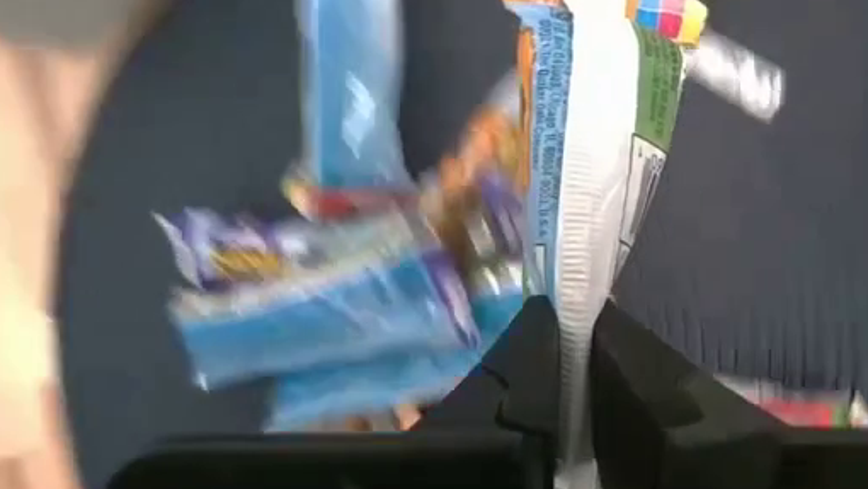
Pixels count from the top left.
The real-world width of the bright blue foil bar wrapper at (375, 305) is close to 3.0 cm.
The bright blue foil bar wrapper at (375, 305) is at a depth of 16.3 cm.
